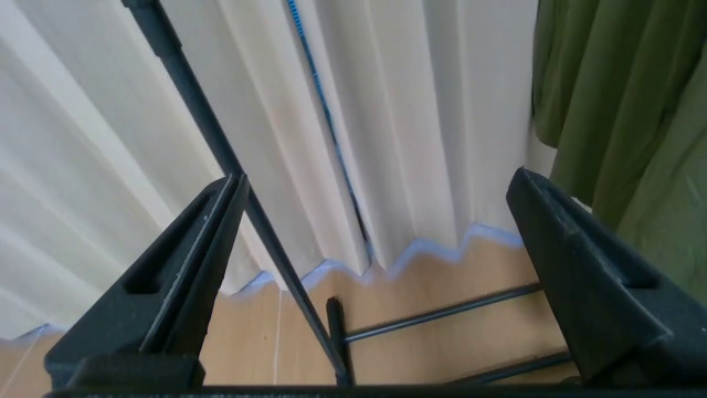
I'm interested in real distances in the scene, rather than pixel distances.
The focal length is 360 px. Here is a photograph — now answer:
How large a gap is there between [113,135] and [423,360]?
0.775m

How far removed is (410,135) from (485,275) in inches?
18.42

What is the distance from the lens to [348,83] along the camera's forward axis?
1.944ft

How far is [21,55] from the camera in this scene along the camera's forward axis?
1.732 feet

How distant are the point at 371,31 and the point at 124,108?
42.6cm

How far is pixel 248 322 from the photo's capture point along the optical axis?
3.217 feet

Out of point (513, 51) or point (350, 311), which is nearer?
point (513, 51)

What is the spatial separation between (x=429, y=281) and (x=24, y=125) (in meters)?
0.904

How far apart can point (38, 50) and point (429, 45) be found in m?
0.582

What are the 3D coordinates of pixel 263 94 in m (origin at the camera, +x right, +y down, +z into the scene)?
(-0.142, -0.174, 0.598)

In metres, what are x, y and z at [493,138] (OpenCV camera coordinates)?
(0.288, -0.120, 0.714)

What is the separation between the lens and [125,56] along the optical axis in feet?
1.751

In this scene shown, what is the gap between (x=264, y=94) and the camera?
598 millimetres

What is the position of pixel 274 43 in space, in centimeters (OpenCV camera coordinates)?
(-11.1, -23.1, 53.3)

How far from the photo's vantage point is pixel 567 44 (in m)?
0.522

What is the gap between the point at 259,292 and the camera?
1.035 metres

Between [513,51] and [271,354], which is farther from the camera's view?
[271,354]

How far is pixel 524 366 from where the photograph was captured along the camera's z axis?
2.459 ft

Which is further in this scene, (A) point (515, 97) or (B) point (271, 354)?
(B) point (271, 354)

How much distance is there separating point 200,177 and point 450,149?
488 millimetres

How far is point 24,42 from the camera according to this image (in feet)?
1.699
